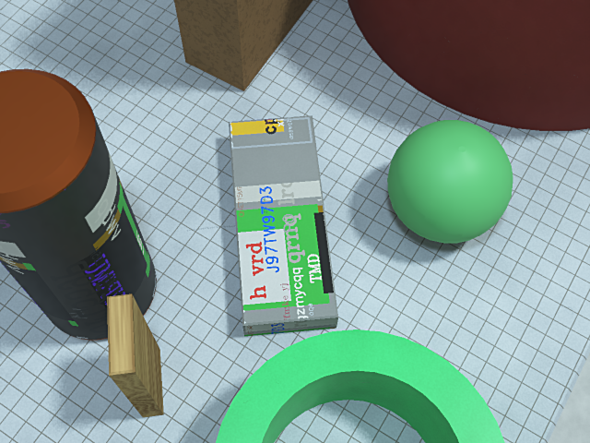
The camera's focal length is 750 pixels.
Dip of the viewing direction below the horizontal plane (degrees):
64°
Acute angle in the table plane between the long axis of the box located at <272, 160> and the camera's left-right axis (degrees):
84°
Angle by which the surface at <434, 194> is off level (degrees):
49°
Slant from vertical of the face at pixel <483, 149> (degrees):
68°
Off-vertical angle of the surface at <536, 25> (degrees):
1°
